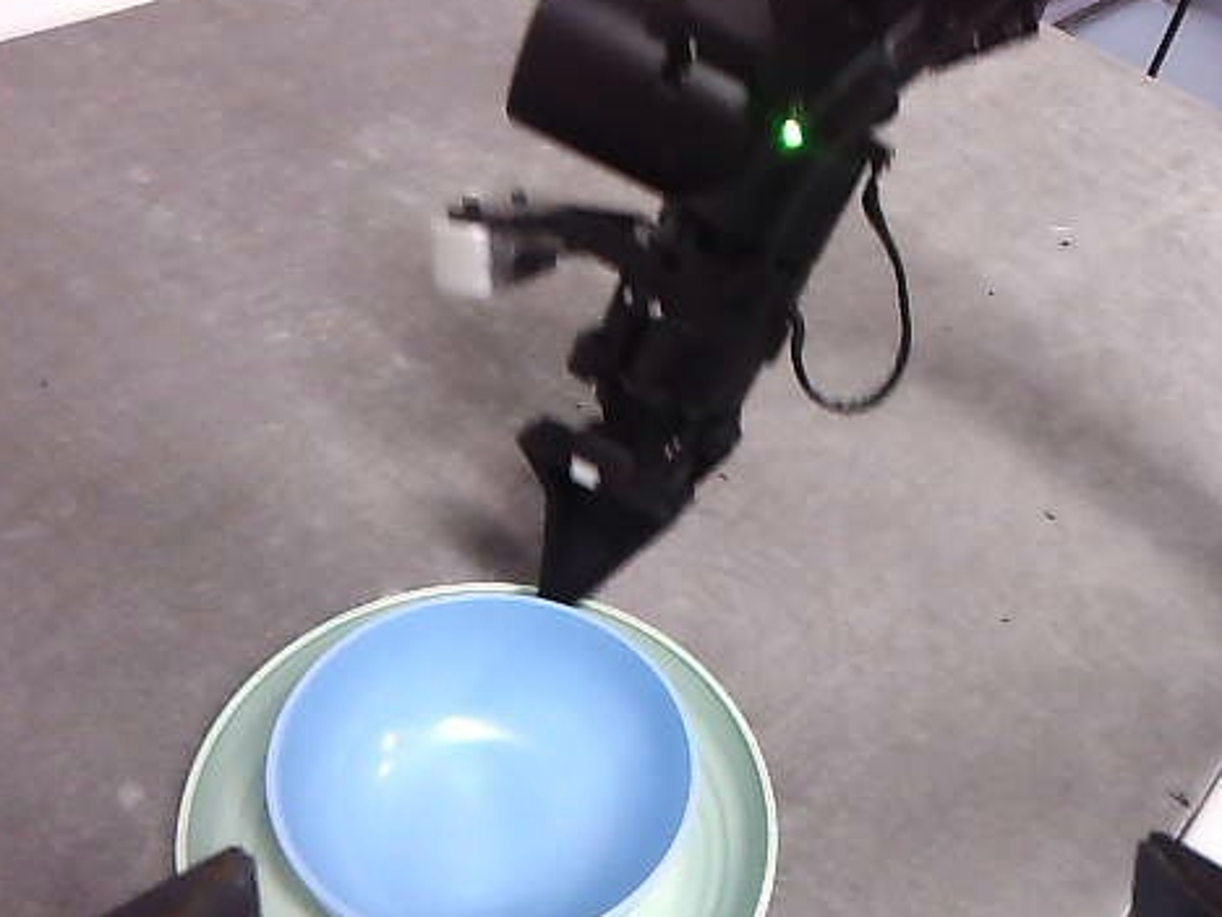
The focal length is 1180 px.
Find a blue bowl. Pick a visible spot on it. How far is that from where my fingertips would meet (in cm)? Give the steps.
Where the fingertips would meet: at (710, 874), depth: about 12.3 cm
Blue bowl: at (481, 764), depth: about 43.7 cm
Ahead = object depth - fingertip depth = 43.7 - 12.3 = 31.4 cm
Right of the fingertips: about -8.2 cm
Down from the fingertips: about 3.5 cm
Total distance = sqrt(ahead^2 + right^2 + down^2) = sqrt(31.4^2 + (-8.2)^2 + 3.5^2) = 32.6 cm
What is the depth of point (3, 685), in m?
0.44
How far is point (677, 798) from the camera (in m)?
0.41
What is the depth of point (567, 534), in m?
0.46
